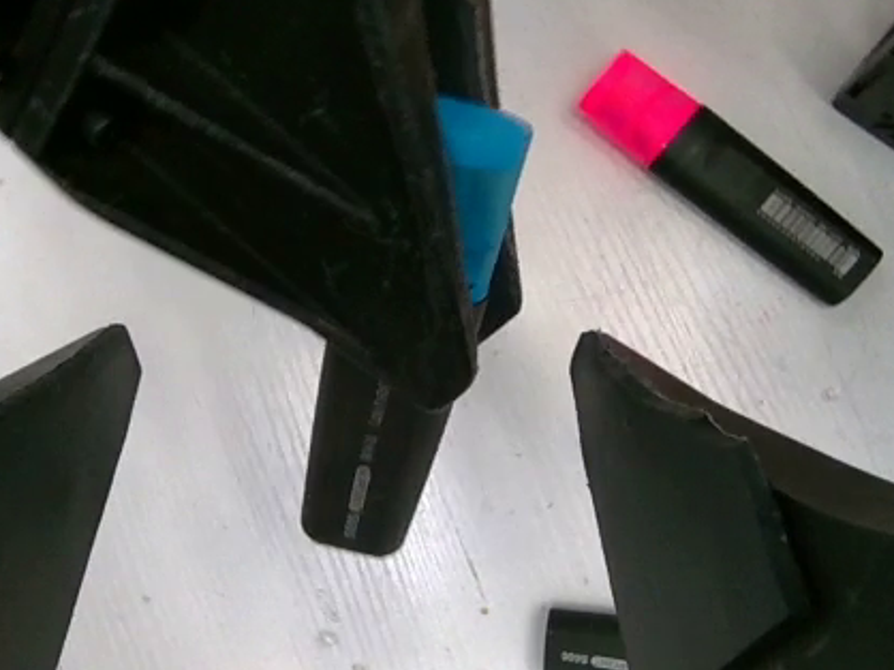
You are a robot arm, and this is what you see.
Set the gripper width for the pink highlighter @ [674, 138]: how wide is it?
=> 0.025 metres
Please compare the pink highlighter @ [674, 138] and the blue-capped black highlighter @ [375, 444] and say which is nearer to the camera.
=> The blue-capped black highlighter
Roughly how long would you say the pink highlighter @ [674, 138] is?
=> 0.103 metres
